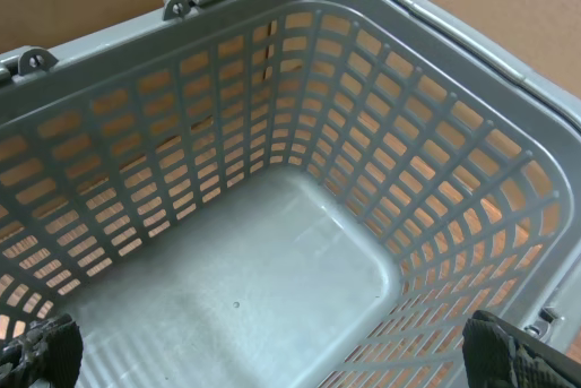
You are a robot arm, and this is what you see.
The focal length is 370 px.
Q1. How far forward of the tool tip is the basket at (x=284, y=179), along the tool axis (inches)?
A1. Approx. 14.5 inches.

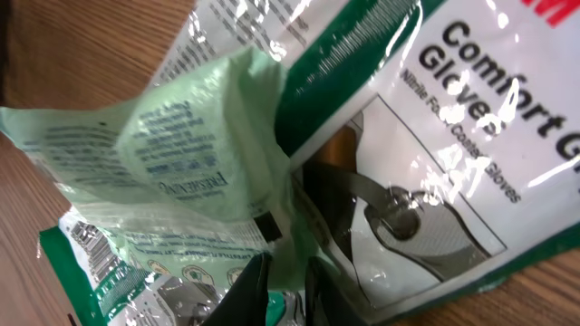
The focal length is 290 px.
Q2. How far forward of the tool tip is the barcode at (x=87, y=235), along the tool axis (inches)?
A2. Approx. 2.4 inches.

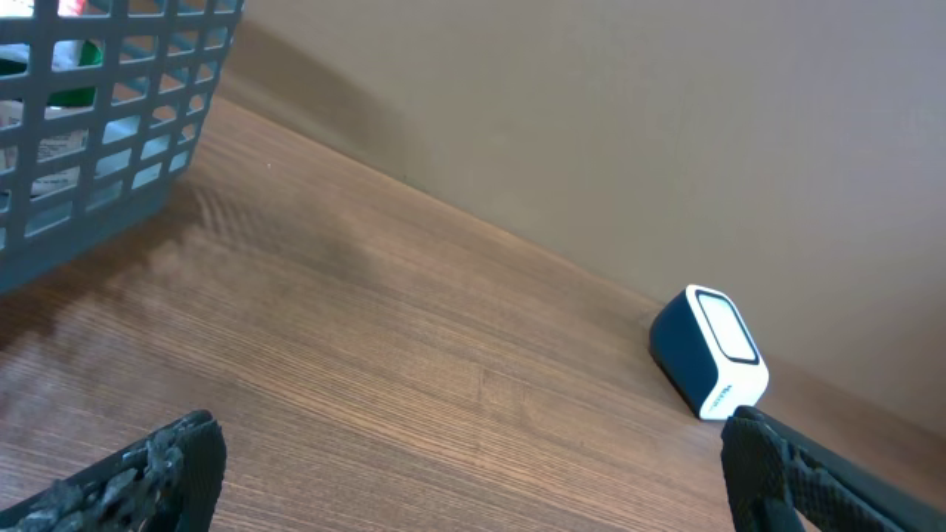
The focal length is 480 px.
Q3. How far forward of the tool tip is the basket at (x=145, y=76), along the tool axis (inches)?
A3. Approx. 7.6 inches.

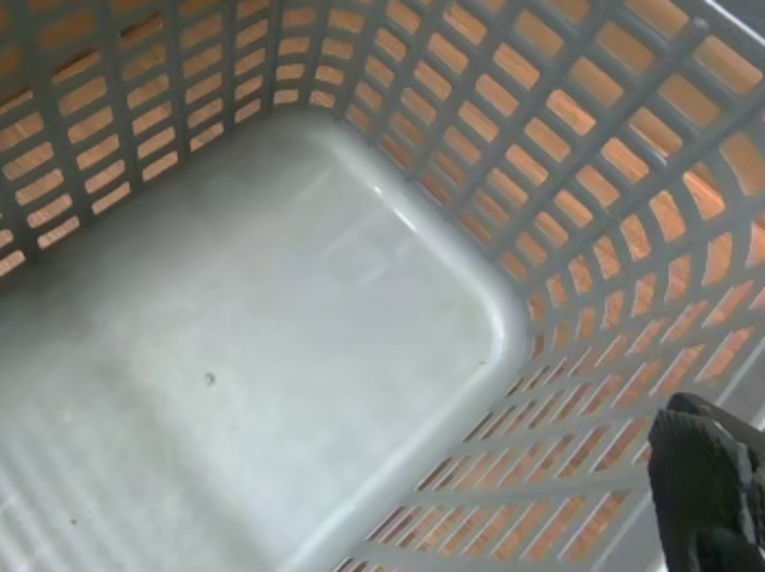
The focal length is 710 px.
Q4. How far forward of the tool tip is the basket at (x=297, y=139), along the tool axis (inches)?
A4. Approx. 14.8 inches.

